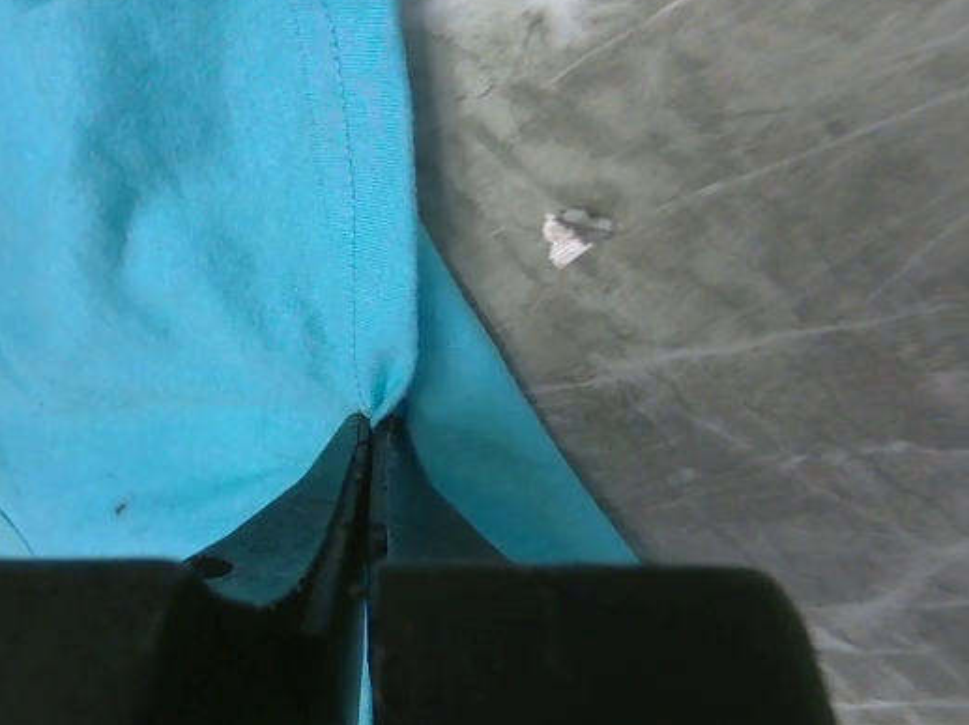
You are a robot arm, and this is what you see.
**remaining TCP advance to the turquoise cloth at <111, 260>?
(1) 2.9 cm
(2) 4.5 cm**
1

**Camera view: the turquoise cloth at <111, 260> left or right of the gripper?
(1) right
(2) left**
2

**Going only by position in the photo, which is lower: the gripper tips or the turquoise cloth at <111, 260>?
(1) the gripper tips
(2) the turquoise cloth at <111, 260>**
1

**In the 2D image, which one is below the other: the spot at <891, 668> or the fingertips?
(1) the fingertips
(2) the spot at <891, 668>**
2

